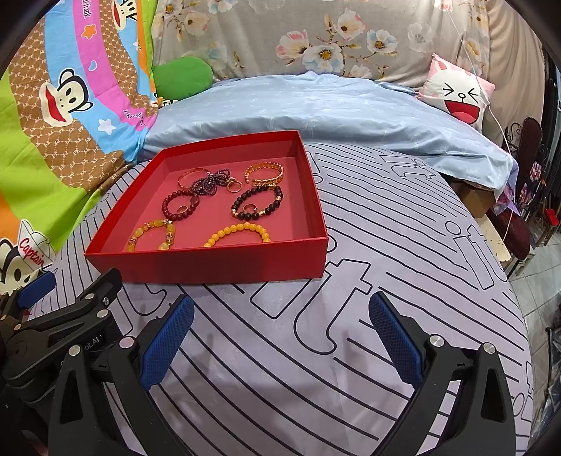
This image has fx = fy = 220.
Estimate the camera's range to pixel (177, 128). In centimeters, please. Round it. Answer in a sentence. It's 45 centimeters away.
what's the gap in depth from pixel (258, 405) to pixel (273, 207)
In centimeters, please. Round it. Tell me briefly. Close to 13 centimeters.
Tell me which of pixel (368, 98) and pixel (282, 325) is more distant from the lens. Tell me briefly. Pixel (368, 98).
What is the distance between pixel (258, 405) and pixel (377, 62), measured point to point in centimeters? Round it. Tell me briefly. Roughly 138 centimeters.
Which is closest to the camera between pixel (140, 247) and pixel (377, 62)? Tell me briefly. Going with pixel (140, 247).
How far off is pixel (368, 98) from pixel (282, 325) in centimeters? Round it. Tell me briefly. Straight line: 79 centimeters.
